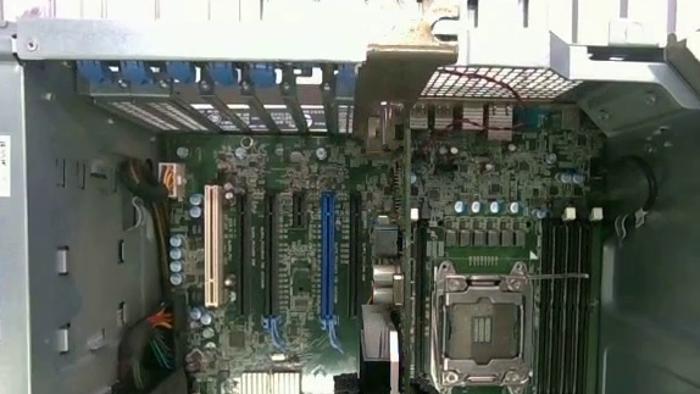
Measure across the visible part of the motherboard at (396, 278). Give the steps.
True size ≈ 31.6 cm
Edge pixels: (170, 284), (598, 273)
Size in the image = √((598 - 170)² + (284 - 273)²) = 428 px
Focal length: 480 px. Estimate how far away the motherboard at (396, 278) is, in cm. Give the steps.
Distance = focal length · true size / size in the image = 480 · 31.6 / 428 = 35.4 cm
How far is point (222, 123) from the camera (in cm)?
31.1
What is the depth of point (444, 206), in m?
0.354
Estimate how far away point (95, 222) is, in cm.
26.1
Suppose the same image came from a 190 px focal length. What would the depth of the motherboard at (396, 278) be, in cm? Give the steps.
Distance = focal length · true size / size in the image = 190 · 31.6 / 428 = 14.0 cm
